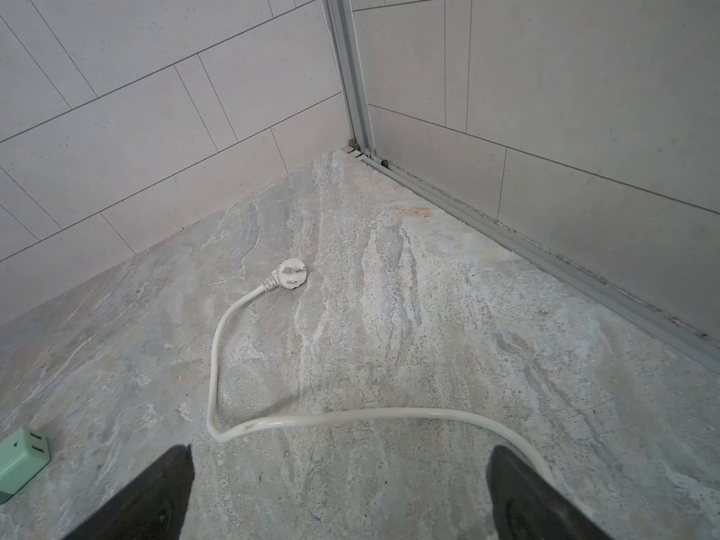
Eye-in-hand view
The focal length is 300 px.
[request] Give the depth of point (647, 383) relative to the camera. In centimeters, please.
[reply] Estimated at 20.6 cm.
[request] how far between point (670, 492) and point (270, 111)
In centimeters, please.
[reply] Straight line: 59.3 cm.
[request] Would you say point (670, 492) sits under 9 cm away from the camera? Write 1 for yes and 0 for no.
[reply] 0
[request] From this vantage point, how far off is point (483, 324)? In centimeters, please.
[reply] Depth: 25.8 cm.
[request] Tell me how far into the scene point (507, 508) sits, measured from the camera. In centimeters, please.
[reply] It's about 8.2 cm away.
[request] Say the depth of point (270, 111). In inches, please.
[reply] About 20.5 in from the camera.
